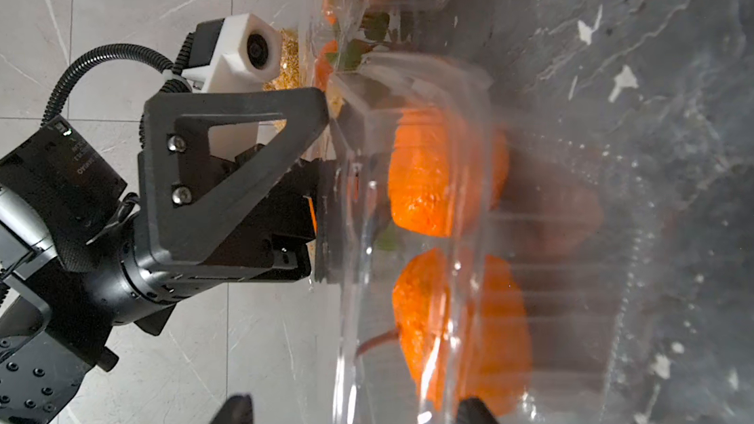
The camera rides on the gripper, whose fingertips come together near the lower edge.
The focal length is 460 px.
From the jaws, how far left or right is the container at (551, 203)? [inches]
Right: 2.7 inches
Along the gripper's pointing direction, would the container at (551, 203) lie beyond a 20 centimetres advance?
No
